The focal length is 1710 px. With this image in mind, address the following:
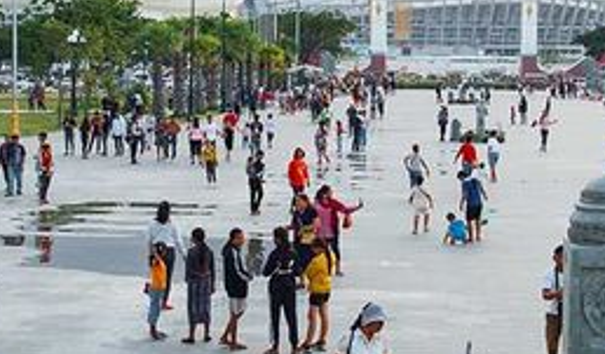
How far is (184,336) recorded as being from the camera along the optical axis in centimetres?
1738

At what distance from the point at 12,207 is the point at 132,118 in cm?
1580

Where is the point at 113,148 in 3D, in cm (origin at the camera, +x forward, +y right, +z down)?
(5179, -566, -85)

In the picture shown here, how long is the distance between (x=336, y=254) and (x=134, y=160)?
80.2 feet

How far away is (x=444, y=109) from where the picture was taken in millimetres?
59993

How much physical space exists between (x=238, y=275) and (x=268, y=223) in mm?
12879

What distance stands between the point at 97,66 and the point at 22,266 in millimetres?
57055

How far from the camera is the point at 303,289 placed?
19540 millimetres

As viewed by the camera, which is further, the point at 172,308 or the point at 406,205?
the point at 406,205

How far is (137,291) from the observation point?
20700mm

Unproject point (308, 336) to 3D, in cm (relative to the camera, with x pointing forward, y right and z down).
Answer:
(1635, 6, 152)

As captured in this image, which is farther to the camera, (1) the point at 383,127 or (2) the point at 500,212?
(1) the point at 383,127

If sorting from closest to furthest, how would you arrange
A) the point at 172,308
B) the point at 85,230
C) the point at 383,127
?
the point at 172,308
the point at 85,230
the point at 383,127

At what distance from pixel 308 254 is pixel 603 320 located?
5371 millimetres

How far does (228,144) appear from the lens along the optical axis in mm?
46328

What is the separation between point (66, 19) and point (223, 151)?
99.8 feet

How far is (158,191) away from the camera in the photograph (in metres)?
36.2

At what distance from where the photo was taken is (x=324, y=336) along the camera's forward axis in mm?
16451

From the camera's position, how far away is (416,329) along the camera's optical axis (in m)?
17.8

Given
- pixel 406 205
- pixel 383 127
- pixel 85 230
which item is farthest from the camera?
pixel 383 127

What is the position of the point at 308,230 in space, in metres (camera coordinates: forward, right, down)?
(16.50, 0.06, 0.52)

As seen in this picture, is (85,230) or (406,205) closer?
(85,230)

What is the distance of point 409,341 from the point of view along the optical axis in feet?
55.8
